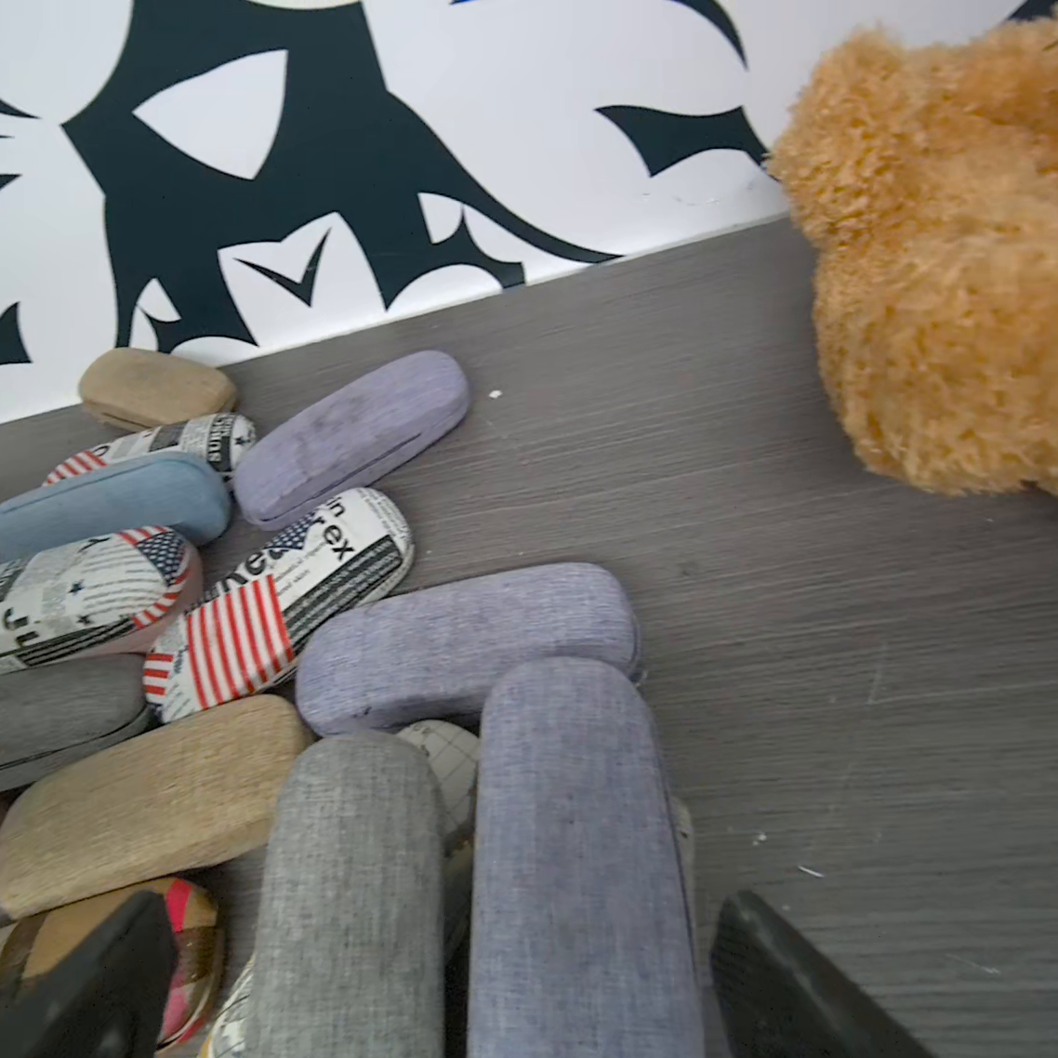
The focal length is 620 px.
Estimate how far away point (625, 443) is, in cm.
36.0
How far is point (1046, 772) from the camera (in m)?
0.219
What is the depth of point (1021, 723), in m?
0.228
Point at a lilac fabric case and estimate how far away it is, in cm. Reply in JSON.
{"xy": [578, 870], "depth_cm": 18.3}
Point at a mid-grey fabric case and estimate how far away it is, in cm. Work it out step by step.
Position in the image: (350, 919)
Endpoints: (257, 923), (442, 923)
Size in pixels = 442 − 257 = 185 px
Real size ≈ 5.7 cm
Depth = focal length × real size / size in pixels = 620 × 5.7 / 185 = 19.1 cm
